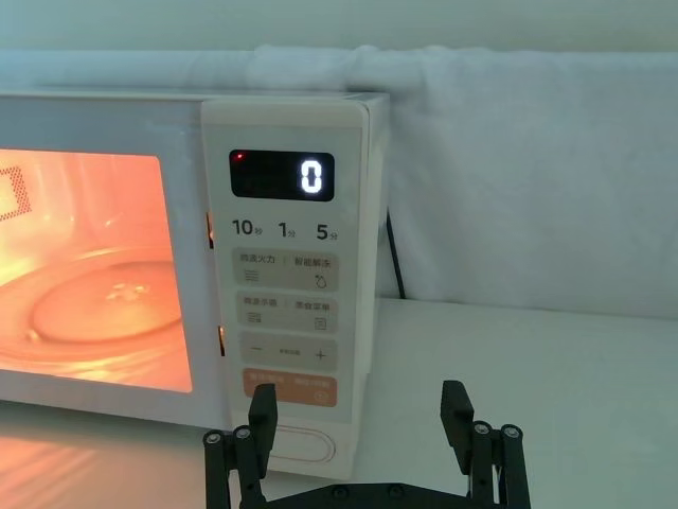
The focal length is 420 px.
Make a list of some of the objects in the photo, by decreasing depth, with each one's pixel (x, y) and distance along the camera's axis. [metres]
white cloth: [519, 179]; 0.462 m
white microwave oven: [297, 139]; 0.197 m

